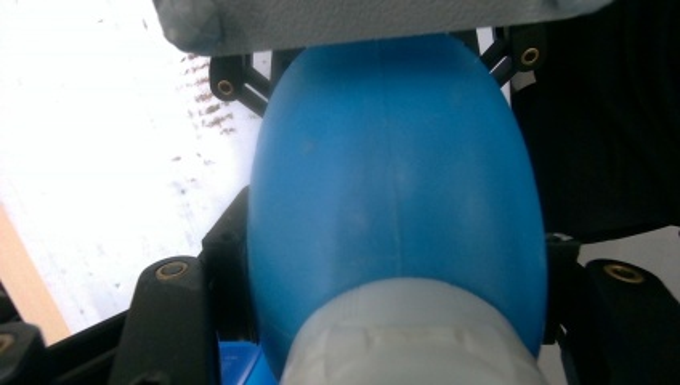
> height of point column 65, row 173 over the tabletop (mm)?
0 millimetres
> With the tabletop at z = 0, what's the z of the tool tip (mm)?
182 millimetres
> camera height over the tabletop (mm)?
286 millimetres
